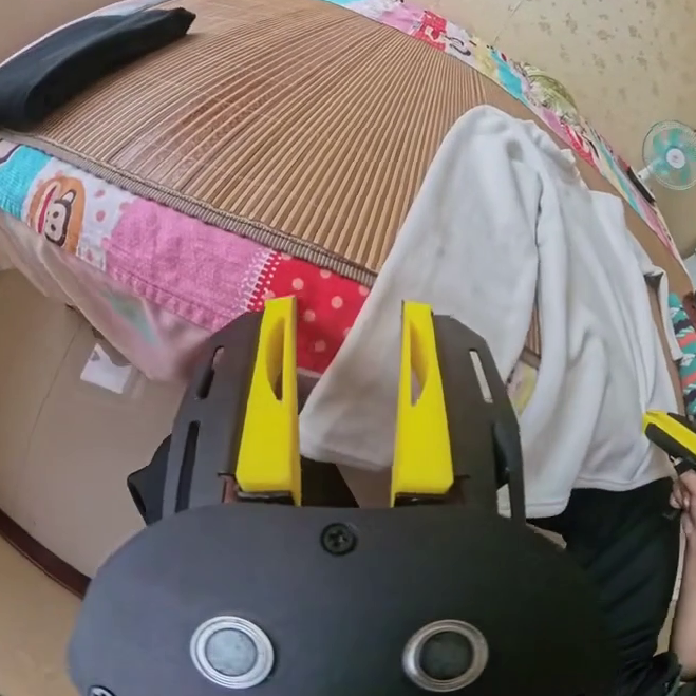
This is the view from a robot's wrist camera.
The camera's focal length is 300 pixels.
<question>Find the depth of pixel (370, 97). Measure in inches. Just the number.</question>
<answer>13.0</answer>
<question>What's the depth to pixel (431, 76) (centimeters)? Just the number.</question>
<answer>43.8</answer>
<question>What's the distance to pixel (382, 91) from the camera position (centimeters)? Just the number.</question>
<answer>34.8</answer>
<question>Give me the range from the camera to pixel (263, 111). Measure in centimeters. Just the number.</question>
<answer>25.8</answer>
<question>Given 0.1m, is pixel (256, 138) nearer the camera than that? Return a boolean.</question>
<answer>false</answer>
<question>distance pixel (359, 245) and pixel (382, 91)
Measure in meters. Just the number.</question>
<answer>0.328</answer>
